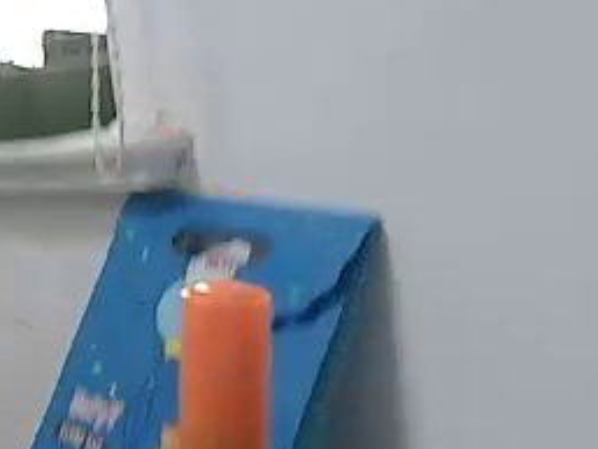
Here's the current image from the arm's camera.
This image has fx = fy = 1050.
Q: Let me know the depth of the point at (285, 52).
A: Around 0.562 m
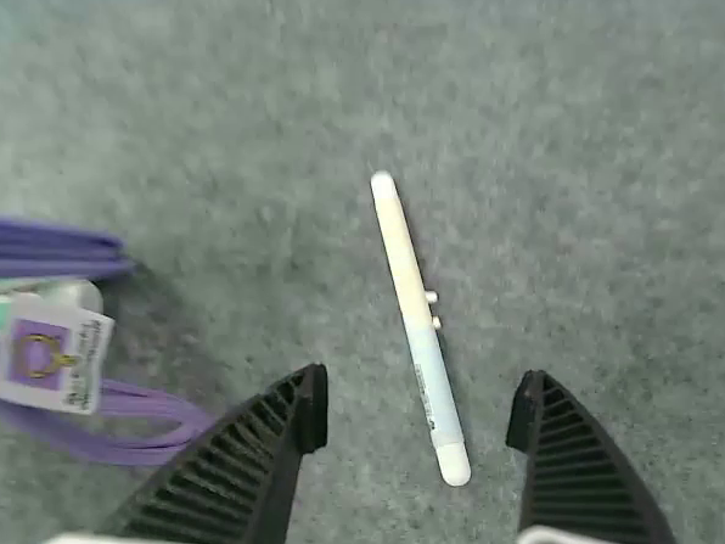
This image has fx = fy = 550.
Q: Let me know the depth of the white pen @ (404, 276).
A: Around 0.245 m
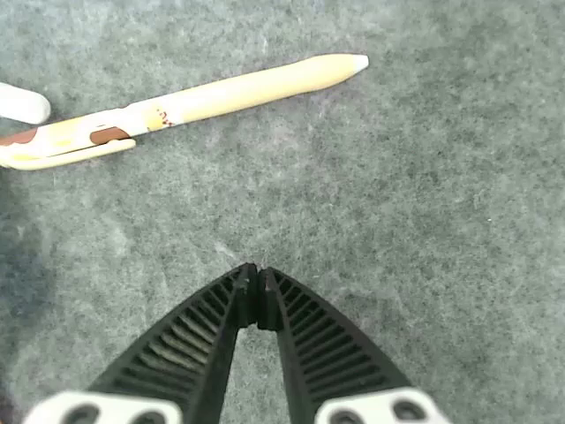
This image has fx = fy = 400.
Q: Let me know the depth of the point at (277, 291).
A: Around 0.118 m
